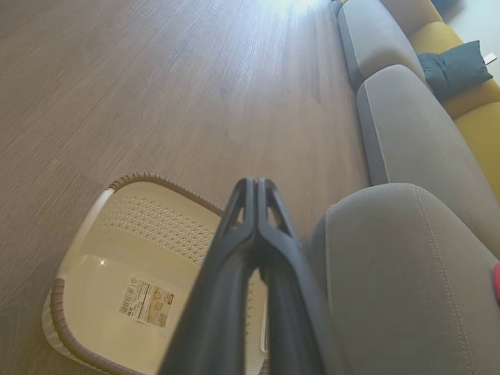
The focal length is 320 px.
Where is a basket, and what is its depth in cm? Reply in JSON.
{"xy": [113, 268], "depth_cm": 47.2}
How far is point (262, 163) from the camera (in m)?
0.90
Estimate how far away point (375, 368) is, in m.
0.48
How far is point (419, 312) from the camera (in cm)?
49.2
